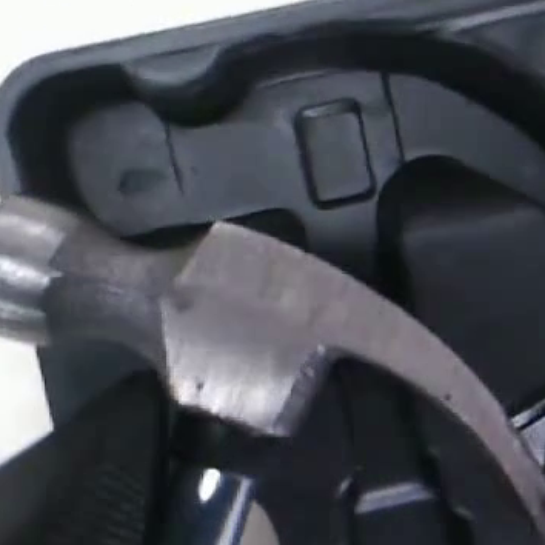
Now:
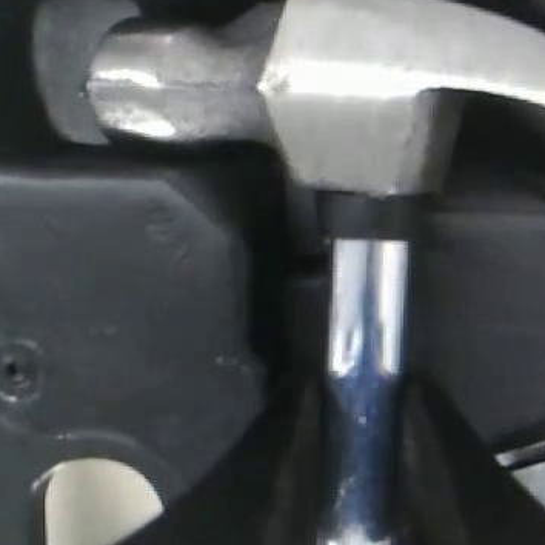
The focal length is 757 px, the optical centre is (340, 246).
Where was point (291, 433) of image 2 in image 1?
on the gripper
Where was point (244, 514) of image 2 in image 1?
on the gripper
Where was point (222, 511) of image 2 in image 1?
on the gripper
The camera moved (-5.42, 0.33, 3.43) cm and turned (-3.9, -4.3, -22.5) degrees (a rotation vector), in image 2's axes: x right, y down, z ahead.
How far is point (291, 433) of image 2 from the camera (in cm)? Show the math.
Same point in image 1: it moves with the camera, so can't triangulate
Depth ≈ 9.6 cm
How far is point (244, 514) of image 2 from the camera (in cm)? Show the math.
Same point in image 1: it moves with the camera, so can't triangulate
Depth ≈ 7.6 cm
